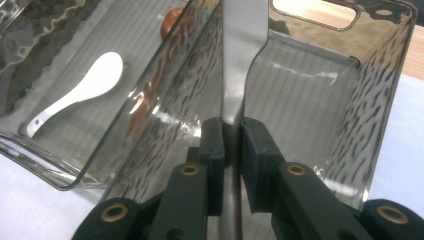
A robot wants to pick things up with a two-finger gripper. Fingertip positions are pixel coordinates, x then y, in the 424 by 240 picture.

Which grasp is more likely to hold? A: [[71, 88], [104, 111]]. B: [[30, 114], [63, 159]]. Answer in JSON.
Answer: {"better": "A", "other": "off_balance"}

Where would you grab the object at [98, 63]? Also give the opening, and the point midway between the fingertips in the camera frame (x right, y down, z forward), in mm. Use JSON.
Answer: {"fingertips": [[75, 76], [121, 110]], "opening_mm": 79, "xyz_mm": [-133, -31, 252]}

